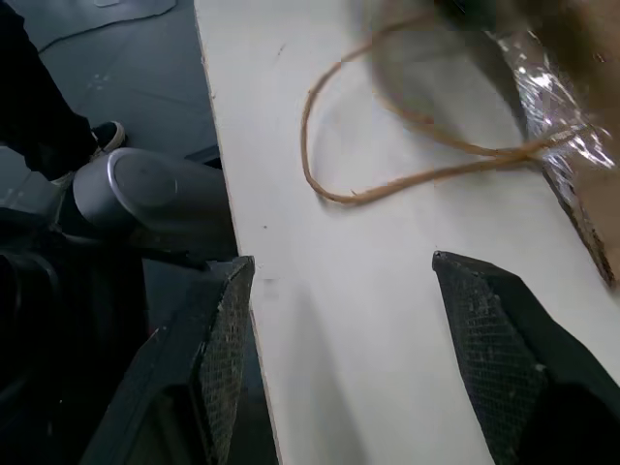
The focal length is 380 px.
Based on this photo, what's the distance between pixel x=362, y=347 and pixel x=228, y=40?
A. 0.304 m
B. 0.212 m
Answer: B.
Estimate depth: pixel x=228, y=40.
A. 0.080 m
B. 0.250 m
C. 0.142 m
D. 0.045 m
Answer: B.
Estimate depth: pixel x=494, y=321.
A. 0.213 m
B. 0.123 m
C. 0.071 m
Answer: C.
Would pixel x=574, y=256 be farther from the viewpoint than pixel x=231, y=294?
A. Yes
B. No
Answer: A.
